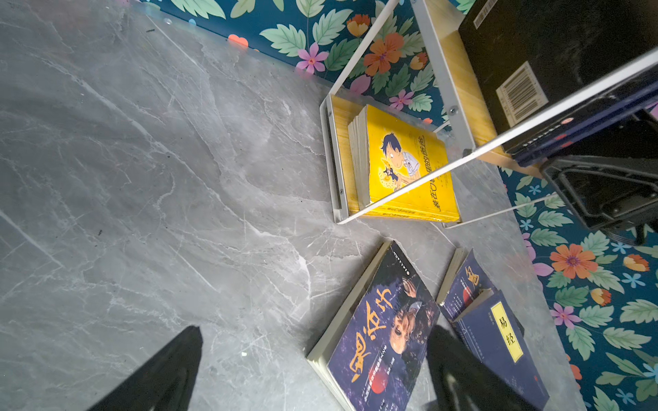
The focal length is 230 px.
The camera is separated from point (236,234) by 277 millimetres.
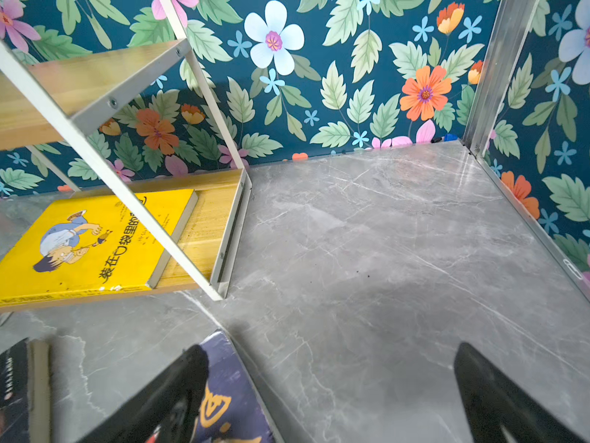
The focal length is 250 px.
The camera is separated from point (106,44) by 412 millimetres.
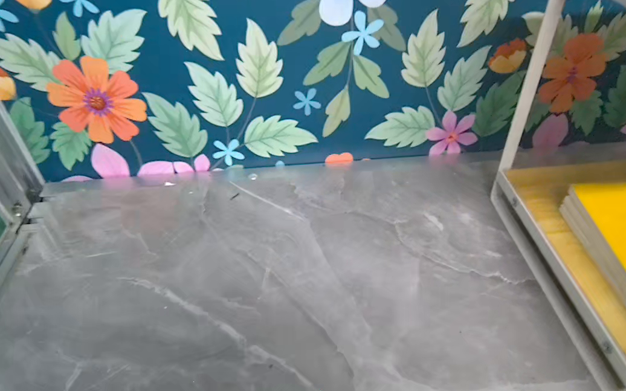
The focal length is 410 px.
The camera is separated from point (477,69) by 419 millimetres.
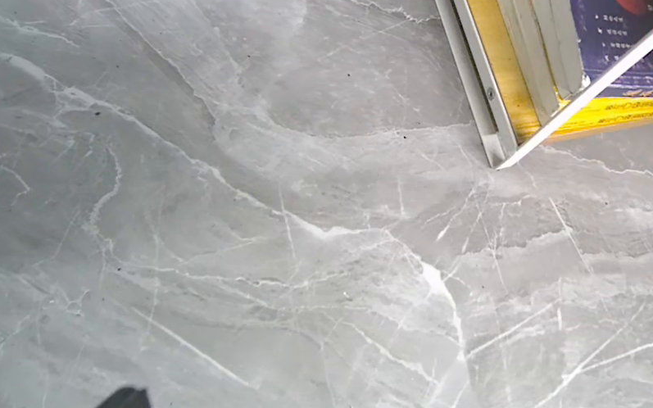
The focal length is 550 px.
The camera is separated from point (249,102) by 331 millimetres.
